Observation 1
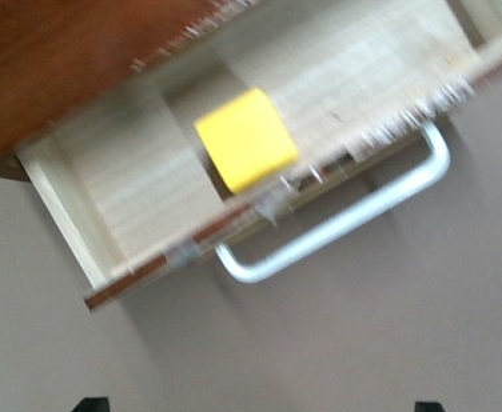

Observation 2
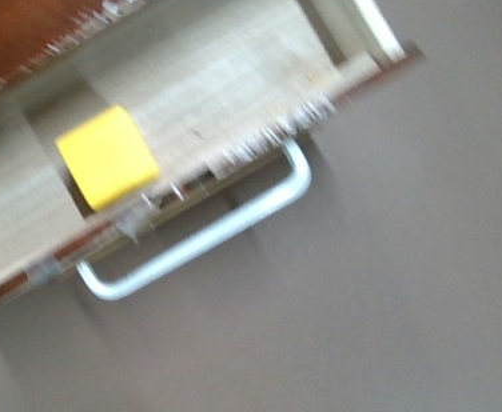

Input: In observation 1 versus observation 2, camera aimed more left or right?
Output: Left
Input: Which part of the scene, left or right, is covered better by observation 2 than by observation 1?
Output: Right
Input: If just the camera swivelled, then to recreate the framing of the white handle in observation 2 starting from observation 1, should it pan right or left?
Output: Right
